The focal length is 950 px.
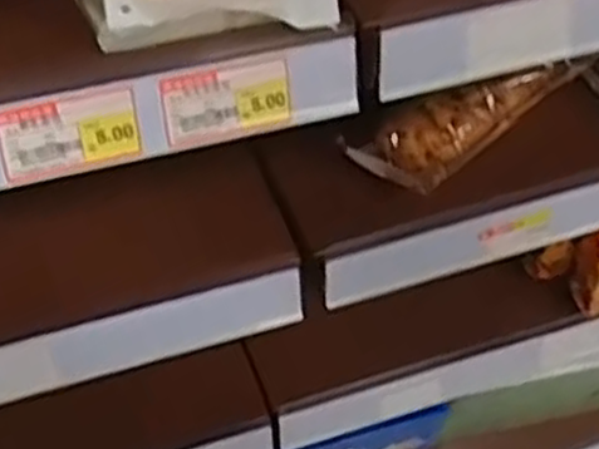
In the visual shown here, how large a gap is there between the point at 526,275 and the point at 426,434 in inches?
9.22

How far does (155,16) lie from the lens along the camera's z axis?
45.3 cm

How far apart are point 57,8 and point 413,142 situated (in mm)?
324

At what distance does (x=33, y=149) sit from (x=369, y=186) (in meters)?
0.358

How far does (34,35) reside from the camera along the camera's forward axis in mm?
483

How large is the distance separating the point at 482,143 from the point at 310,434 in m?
0.413

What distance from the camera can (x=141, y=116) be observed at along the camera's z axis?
0.475 metres

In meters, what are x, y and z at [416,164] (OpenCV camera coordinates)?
(0.088, -0.046, 0.721)

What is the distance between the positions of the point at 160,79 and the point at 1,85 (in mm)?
81

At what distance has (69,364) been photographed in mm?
655

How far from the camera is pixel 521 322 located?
1.069m

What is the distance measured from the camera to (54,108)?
459mm

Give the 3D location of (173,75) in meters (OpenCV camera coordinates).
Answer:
(-0.064, -0.075, 0.473)

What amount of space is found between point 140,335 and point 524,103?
354 mm

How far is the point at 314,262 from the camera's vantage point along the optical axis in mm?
702

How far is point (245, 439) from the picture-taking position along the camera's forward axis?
0.915 m

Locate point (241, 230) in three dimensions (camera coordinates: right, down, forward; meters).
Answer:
(-0.045, 0.004, 0.737)

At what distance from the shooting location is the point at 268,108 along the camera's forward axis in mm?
501
